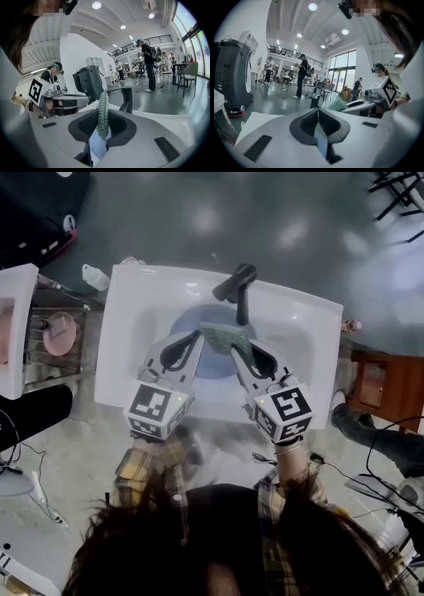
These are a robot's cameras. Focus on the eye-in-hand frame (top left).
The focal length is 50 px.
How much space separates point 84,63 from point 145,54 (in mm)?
2424

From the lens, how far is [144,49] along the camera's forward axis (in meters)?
0.892

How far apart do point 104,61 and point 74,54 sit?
1.975 metres

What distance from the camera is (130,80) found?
3.121 m

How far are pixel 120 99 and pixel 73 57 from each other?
2.434 metres

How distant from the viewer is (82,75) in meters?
1.212

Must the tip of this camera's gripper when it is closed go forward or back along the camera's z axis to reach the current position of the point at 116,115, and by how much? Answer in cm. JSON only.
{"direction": "back", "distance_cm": 3.4}

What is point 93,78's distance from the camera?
3.836ft

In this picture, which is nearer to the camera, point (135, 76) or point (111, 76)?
point (111, 76)

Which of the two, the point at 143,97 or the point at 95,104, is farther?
the point at 143,97

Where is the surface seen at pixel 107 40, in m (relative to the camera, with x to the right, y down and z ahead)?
(0.389, -5.484, 4.956)

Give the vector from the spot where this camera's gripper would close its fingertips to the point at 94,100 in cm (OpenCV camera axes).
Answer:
(-26.3, 36.3, 113.3)

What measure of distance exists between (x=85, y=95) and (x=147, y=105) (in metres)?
1.177

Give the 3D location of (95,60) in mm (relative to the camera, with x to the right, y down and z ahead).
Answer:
(-489, -1292, 2496)

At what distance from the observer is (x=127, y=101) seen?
180mm

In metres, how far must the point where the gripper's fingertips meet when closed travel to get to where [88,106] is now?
0.377

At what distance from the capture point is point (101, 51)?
3.112m

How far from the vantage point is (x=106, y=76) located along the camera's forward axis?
2566mm

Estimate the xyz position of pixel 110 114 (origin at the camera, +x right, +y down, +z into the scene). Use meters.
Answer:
(0.011, 0.053, 0.081)

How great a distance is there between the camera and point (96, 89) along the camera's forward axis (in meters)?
1.209

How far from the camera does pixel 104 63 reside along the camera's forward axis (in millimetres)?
3186

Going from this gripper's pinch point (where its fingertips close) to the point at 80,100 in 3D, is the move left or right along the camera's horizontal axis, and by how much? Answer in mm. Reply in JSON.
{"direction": "left", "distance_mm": 63}

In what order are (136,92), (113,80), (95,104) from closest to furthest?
(95,104)
(136,92)
(113,80)

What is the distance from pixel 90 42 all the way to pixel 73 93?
10.087 feet

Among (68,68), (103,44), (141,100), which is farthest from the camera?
(103,44)

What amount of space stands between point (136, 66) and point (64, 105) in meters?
4.191

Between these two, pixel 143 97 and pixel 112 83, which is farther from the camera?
pixel 112 83
